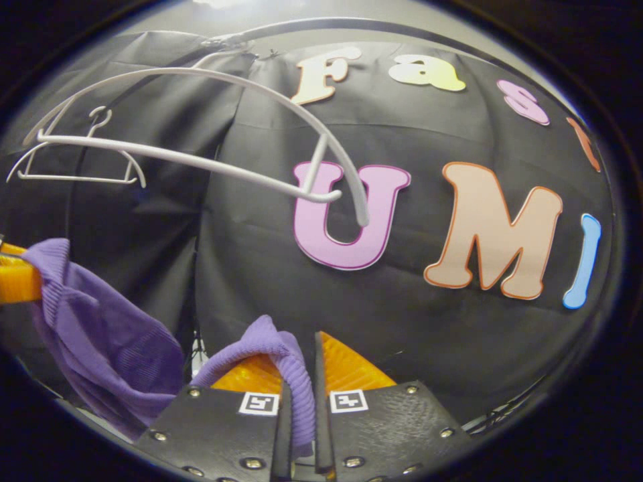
From the lens, the spot at pixel (357, 193) is about 17 centimeters away.
In the real scene, the spot at pixel (481, 270) and the spot at pixel (390, 238) are separated by 23 centimeters, point to point.
Of the spot at pixel (293, 264) and the spot at pixel (436, 149), the more remote from the camera is the spot at pixel (293, 264).
In this image, the depth of the spot at pixel (481, 270) is roughly 36 centimeters.
Judging by eye, the spot at pixel (339, 109) is 50 centimeters from the camera.
From the viewpoint of this photo, the spot at pixel (390, 238) is 45 centimeters away.
